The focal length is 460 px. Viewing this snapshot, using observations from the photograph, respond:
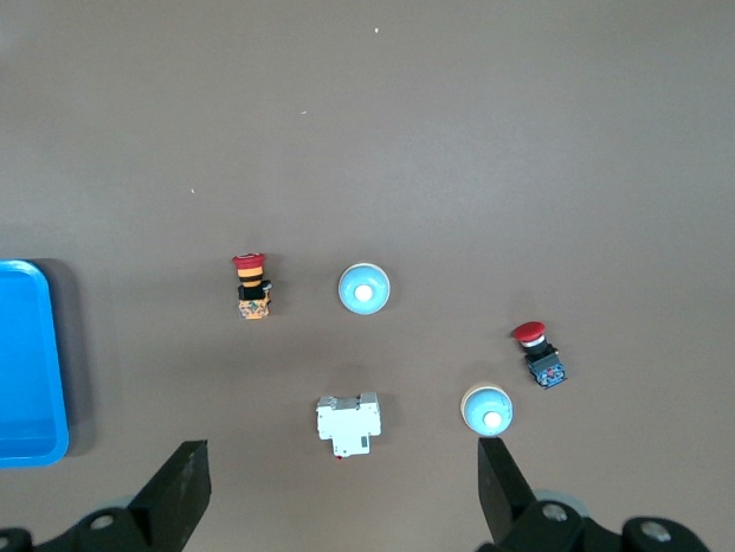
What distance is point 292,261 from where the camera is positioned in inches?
22.71

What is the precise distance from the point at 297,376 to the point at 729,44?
2.159ft

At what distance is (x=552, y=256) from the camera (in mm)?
570

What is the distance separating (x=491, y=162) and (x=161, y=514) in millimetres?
524

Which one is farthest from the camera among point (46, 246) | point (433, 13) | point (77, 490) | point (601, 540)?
point (77, 490)

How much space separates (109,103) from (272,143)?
0.20m

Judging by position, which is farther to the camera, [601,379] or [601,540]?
[601,379]

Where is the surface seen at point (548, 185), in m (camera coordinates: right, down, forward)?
(0.222, -0.111, 0.558)

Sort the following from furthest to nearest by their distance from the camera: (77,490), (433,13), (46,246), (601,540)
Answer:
1. (77,490)
2. (46,246)
3. (433,13)
4. (601,540)

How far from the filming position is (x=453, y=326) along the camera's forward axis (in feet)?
1.92

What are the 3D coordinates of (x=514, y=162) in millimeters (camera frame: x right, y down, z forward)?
(179, -138, 556)

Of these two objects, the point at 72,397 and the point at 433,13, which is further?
the point at 72,397

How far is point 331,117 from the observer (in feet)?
1.81

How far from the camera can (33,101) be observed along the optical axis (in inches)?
21.82

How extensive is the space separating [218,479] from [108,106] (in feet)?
1.63

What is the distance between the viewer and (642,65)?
1.764ft

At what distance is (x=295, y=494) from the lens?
24.33 inches

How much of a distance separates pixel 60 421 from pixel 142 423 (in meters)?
0.09

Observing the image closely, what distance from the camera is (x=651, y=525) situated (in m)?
0.10

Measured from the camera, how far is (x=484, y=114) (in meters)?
0.55

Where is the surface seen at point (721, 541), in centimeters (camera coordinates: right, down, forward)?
(48.6, 36.5, 61.7)

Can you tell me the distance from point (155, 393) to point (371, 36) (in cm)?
52.5

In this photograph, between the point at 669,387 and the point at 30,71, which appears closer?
the point at 30,71
